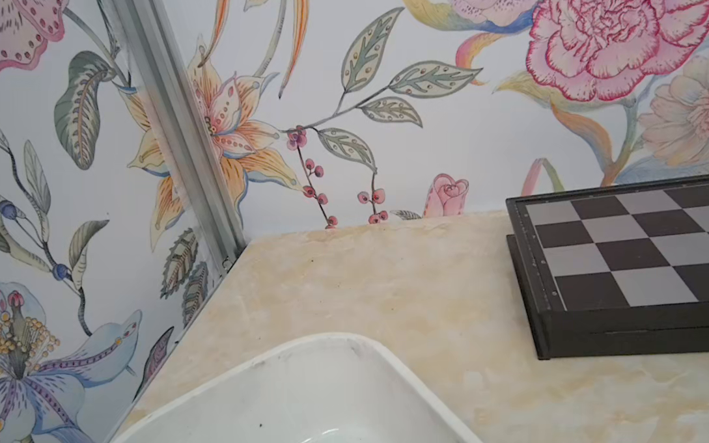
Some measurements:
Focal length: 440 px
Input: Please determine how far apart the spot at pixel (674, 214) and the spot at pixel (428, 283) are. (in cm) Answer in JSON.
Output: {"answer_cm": 19.0}
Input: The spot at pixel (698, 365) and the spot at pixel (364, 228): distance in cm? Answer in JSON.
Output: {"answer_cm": 31.9}
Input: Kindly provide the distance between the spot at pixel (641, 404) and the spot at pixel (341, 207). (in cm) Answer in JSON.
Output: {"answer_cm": 35.9}
